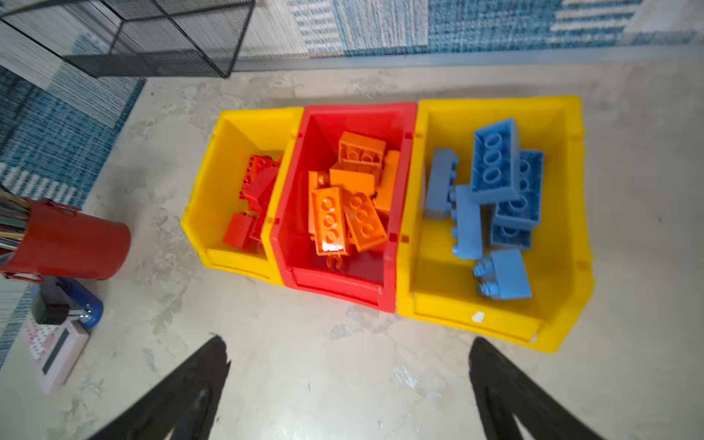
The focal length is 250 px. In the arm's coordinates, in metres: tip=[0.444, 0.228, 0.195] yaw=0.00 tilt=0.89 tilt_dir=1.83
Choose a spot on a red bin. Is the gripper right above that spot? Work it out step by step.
Red bin: at (343, 292)
Spot straight below the gripper: (401, 338)
Gap right in the image ~ -0.051 m
Gap up in the image ~ 0.040 m
Image right, in the arm's axes = (cos(yaw), sin(yaw)) = (cos(0.00), sin(0.00)) = (1.000, 0.000)
Image up, in the arm's axes = (-sin(yaw), cos(yaw)) = (0.000, 1.000)
Move = gap right * image right + gap up * image up = -0.051 * (1.000, 0.000) + 0.040 * (0.000, 1.000) = (-0.051, 0.040) m
Goal = tip + move = (0.444, 0.228) + (-0.051, 0.040) = (0.393, 0.268) m
Distance to move = sqrt((-0.051)**2 + 0.040**2) = 0.065 m
Lined up (within 0.02 m)? 0.065 >= 0.02, so no
